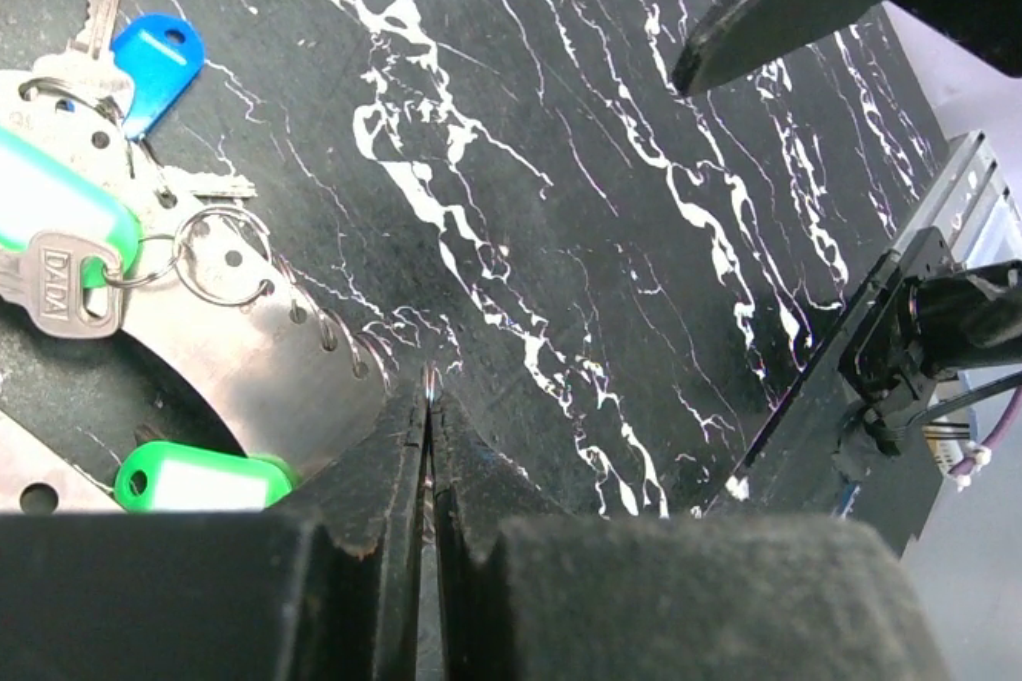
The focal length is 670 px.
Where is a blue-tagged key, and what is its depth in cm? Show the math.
Pixel: (158, 68)
Opposite edges: (113, 40), (178, 98)
Apparent size = sqrt((178 - 113)^2 + (98 - 40)^2) = 87 px
Physical size: about 2.3 cm
Depth = focal length * physical size / apparent size = 670 * 2.3 / 87 = 17.7 cm
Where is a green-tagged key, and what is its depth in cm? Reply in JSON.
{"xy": [28, 190], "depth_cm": 14.5}
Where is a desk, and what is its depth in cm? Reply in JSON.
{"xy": [597, 175], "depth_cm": 29.4}
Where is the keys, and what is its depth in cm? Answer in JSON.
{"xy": [75, 286], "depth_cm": 14.8}
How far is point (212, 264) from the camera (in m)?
0.159
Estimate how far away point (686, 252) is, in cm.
32.0
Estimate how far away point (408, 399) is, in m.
0.129
